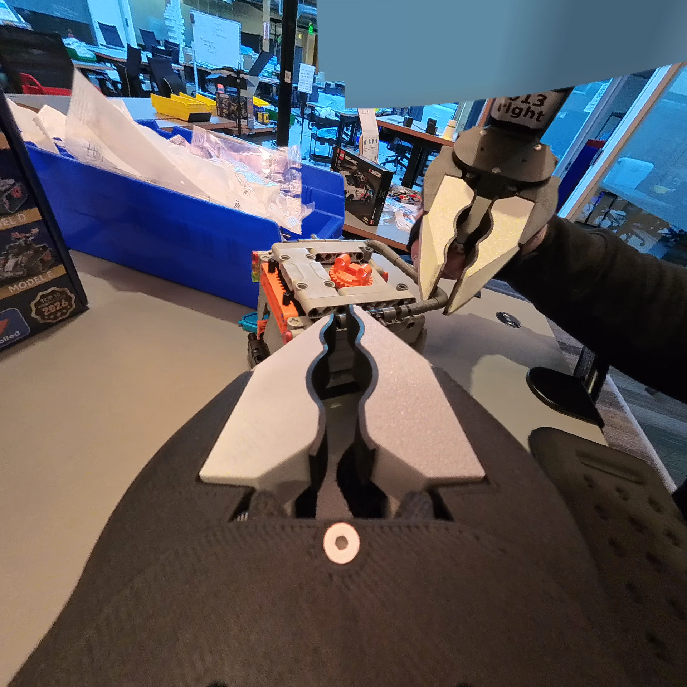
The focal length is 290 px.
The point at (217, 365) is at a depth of 24.2 cm.
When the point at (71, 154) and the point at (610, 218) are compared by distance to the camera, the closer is the point at (71, 154).
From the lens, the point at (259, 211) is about 26.9 cm away.
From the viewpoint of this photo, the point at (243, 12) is 491.2 cm away.
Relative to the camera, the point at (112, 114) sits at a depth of 21.3 cm.
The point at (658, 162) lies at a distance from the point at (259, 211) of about 432.3 cm.
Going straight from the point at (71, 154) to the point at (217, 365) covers 22.5 cm.
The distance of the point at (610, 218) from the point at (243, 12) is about 656.1 cm.
